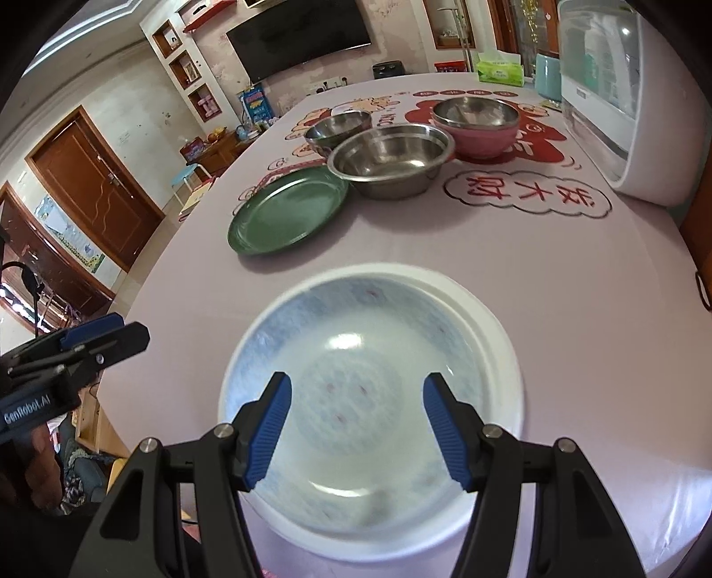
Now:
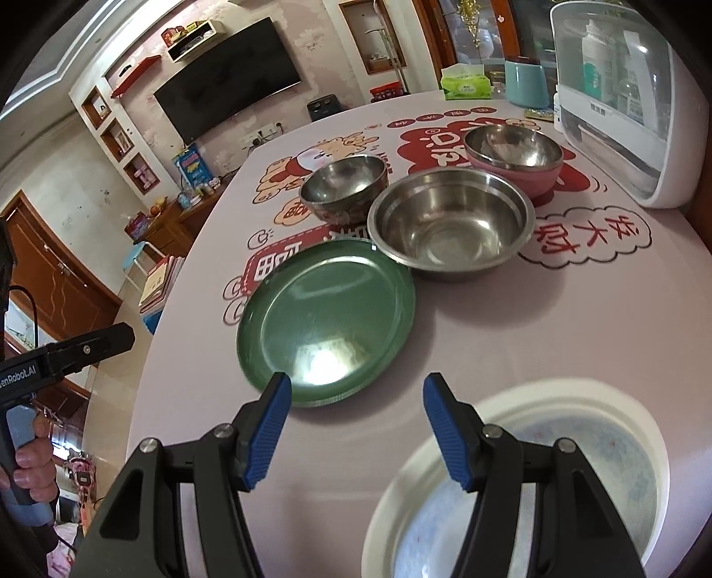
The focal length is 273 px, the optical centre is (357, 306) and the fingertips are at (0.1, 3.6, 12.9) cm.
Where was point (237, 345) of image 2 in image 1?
[229, 224]
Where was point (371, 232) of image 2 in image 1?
[328, 159]
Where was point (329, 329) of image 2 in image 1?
[286, 220]
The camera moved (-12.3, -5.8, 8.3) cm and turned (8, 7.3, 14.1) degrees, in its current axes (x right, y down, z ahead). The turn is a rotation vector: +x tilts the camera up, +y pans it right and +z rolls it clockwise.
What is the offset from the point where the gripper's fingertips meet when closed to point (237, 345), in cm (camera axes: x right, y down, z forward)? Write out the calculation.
In image 1: (229, 224)
Lens distortion: too large to triangulate
Depth ≈ 24.5 cm
Right of the camera ≈ -11.7 cm
Down from the camera ≈ 3.8 cm
From the fingertips = (right, down, depth) - fingertips = (-11.7, 3.8, 24.5) - (0.1, 3.6, 12.9) = (-11.8, 0.2, 11.6) cm
Between the fingers? no
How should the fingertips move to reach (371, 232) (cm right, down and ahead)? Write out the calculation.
In image 1: (328, 159)
Lens distortion: too large to triangulate
Depth ≈ 22.9 cm
Right of the camera ≈ 1.2 cm
Down from the camera ≈ -6.4 cm
From the fingertips = (right, down, depth) - fingertips = (1.2, -6.4, 22.9) - (0.1, 3.6, 12.9) = (1.1, -10.0, 10.0) cm
Between the fingers? no
